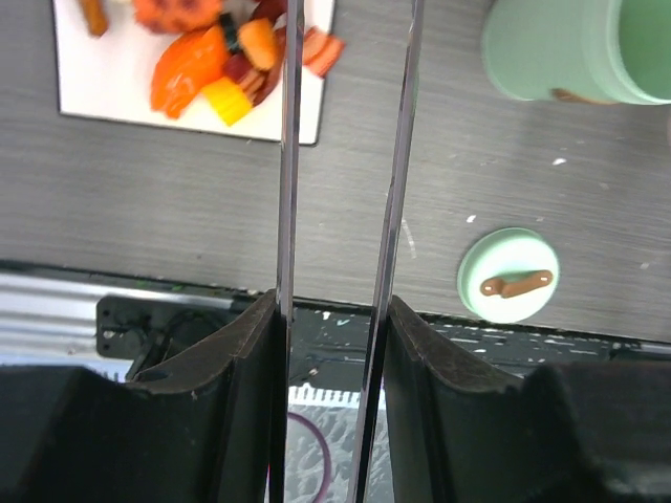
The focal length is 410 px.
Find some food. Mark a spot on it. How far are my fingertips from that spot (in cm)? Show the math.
Where the fingertips would meet: pixel (330, 300), depth ~ 14.9 cm
Food: pixel (192, 63), depth ~ 31.5 cm
Forward = object depth - fingertip depth = 31.5 - 14.9 = 16.6 cm
Right of the fingertips ~ -10.9 cm
Down from the fingertips ~ -16.4 cm
Straight-line distance = sqrt(forward**2 + right**2 + down**2) = sqrt(16.6**2 + (-10.9)**2 + (-16.4)**2) = 25.8 cm
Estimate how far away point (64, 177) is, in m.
0.367
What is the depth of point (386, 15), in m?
0.353
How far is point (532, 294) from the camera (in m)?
0.448
